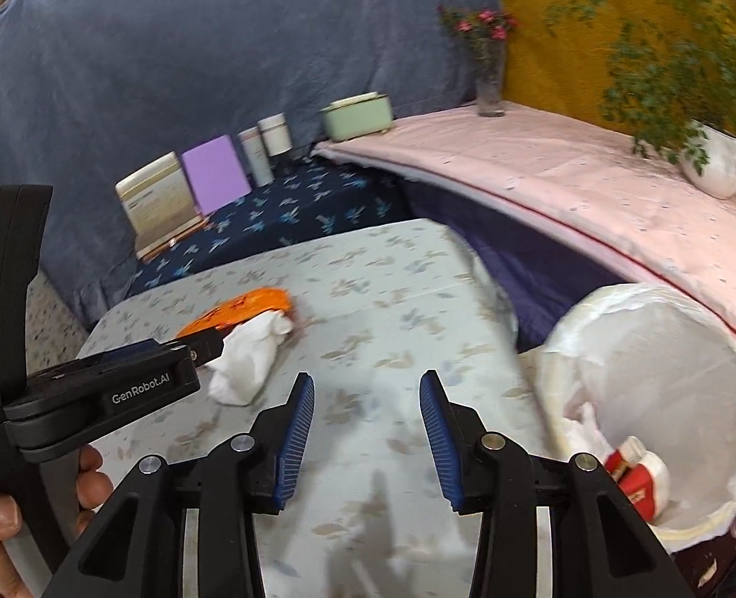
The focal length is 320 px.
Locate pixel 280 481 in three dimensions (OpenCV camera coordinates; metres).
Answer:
(-0.021, 0.045, 0.068)

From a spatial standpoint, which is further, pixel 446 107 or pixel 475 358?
pixel 446 107

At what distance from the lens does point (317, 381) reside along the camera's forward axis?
0.881 ft

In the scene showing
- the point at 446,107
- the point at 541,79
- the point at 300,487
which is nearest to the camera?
the point at 300,487

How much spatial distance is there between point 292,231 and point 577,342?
24.32 inches

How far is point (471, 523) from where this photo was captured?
15.2cm

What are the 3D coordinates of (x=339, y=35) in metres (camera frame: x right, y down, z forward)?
(-0.090, -0.831, 0.755)

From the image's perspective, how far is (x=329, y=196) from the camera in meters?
0.718

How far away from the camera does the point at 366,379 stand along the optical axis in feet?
0.850

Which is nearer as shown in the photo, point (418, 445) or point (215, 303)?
point (418, 445)

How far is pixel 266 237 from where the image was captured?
0.668m

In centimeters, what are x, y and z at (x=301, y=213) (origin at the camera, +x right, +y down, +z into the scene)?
(-14.9, -19.2, 69.3)

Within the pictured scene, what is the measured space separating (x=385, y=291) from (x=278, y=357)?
0.131 m

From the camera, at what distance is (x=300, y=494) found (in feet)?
0.625

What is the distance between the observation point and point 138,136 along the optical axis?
67.4 centimetres

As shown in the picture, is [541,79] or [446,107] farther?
[446,107]

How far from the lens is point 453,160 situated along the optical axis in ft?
1.652

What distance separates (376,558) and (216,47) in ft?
3.638

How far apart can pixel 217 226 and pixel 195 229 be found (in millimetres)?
92

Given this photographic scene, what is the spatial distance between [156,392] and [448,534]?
174 millimetres

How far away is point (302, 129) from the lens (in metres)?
0.918

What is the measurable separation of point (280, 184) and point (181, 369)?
88.4 cm

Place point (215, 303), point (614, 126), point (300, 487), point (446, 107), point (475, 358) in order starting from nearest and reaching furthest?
point (300, 487) → point (475, 358) → point (215, 303) → point (614, 126) → point (446, 107)
